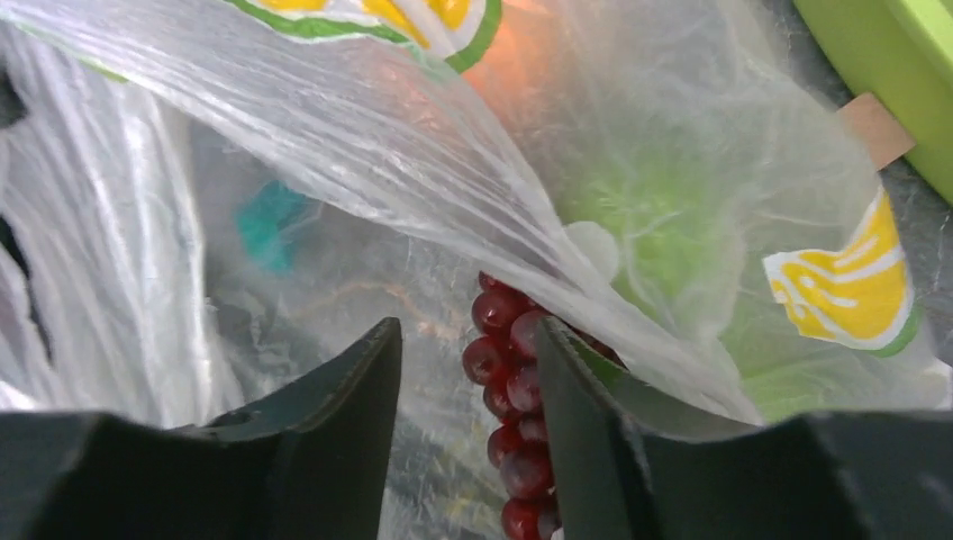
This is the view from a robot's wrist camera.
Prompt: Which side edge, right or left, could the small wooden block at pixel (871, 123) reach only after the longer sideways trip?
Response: left

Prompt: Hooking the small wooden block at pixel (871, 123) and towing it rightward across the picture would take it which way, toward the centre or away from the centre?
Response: away from the centre

